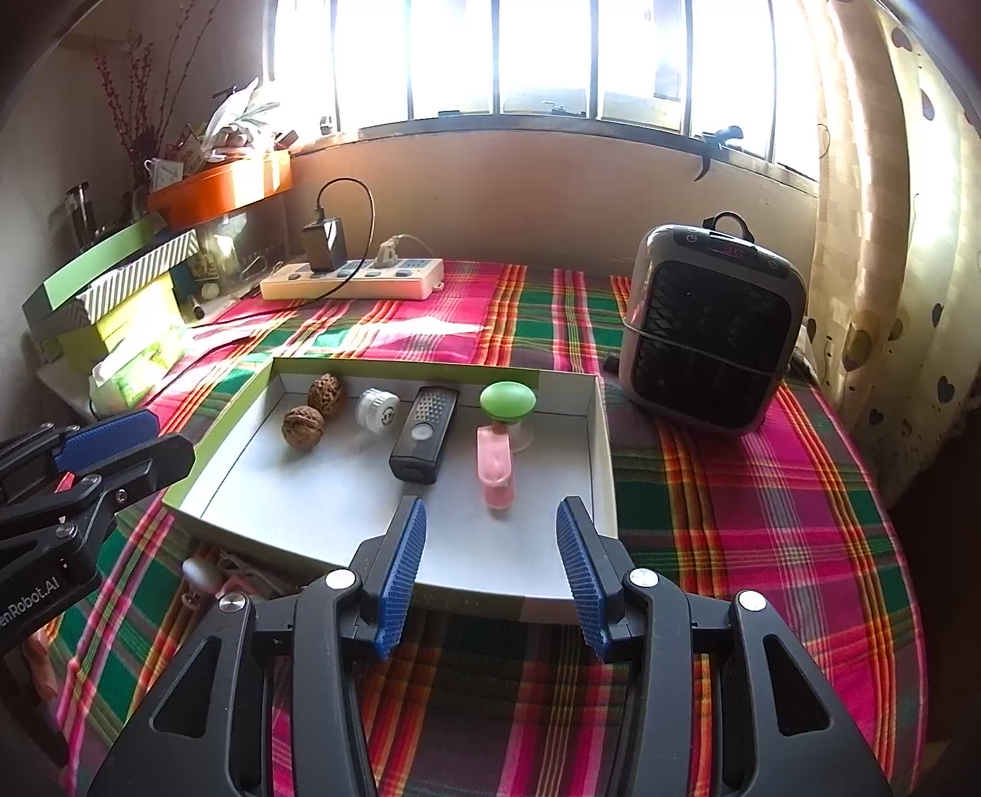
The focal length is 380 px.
(1) check: width of the small white jar @ (377,409) < 0.06 meters? Write 1 for yes and 0 for no.
Solution: 1
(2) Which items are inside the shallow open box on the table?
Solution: The box contains two walnuts, a small whitish cylindrical object, a dark remote-like device, a green rounded object and a pink object.
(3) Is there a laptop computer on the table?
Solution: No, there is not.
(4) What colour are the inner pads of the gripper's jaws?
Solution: Blue
